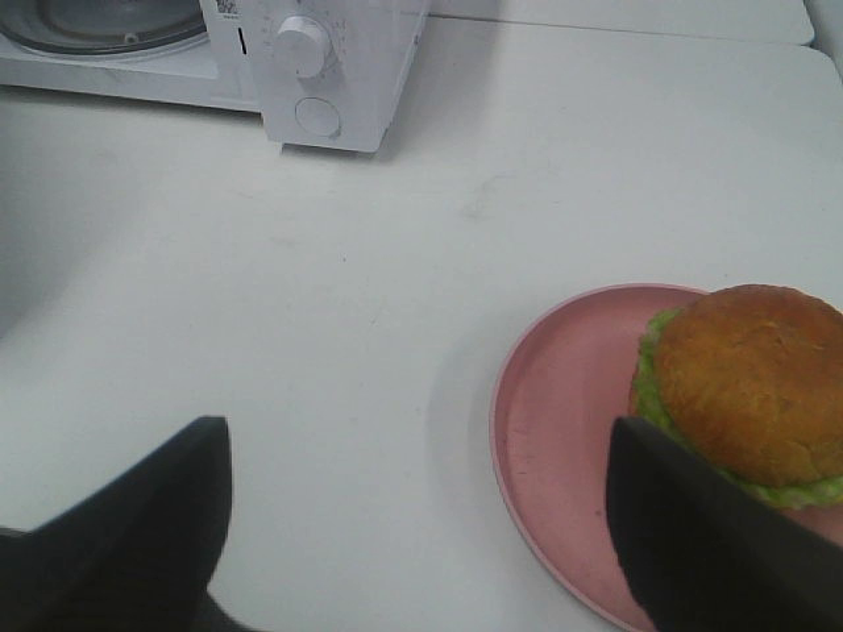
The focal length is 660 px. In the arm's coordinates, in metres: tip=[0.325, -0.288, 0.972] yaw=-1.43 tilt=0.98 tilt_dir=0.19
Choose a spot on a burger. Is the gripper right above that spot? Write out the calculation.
Burger: at (751, 390)
Going straight down, the gripper lands: below the image
Gap right in the image ≈ 0.124 m
Gap up in the image ≈ 0.073 m
Image right, in the arm's axes = (cos(yaw), sin(yaw)) = (cos(-1.43), sin(-1.43)) = (0.140, -0.990)
Image up, in the arm's axes = (-sin(yaw), cos(yaw)) = (0.990, 0.140)
Move = gap right × image right + gap up × image up = 0.124 × (0.140, -0.990) + 0.073 × (0.990, 0.140) = (0.090, -0.113) m
New position = tip + move = (0.325, -0.288) + (0.090, -0.113) = (0.415, -0.401) m
Distance to move = √(0.090² + (-0.113)²) = 0.144 m
Lined up (within 0.02 m)? 0.144 ≥ 0.02, so no
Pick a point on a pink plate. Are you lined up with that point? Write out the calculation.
Pink plate: at (553, 421)
Going straight down, the gripper lands: below the image
Gap right in the image ≈ 0.065 m
Gap up in the image ≈ 0.109 m
Image right, in the arm's axes = (cos(yaw), sin(yaw)) = (cos(-1.43), sin(-1.43)) = (0.140, -0.990)
Image up, in the arm's axes = (-sin(yaw), cos(yaw)) = (0.990, 0.140)
Move = gap right × image right + gap up × image up = 0.065 × (0.140, -0.990) + 0.109 × (0.990, 0.140) = (0.117, -0.049) m
New position = tip + move = (0.325, -0.288) + (0.117, -0.049) = (0.442, -0.337) m
Distance to move = √(0.117² + (-0.049)²) = 0.127 m
Lined up (within 0.02 m)? 0.127 ≥ 0.02, so no
